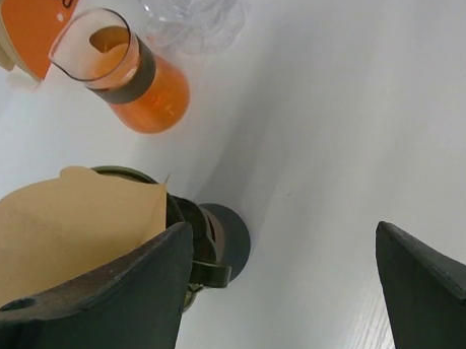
(1) Give the lateral move that would center the gripper on the paper @ (61, 227). Answer in a sentence.
Solution: Centering the tool tip on the paper @ (61, 227) calls for a sideways translation of 11.0 centimetres to the left.
(2) Quick one: depth of the paper @ (61, 227)? Answer in a sentence.
Solution: The paper @ (61, 227) sits 19.6 centimetres from the camera.
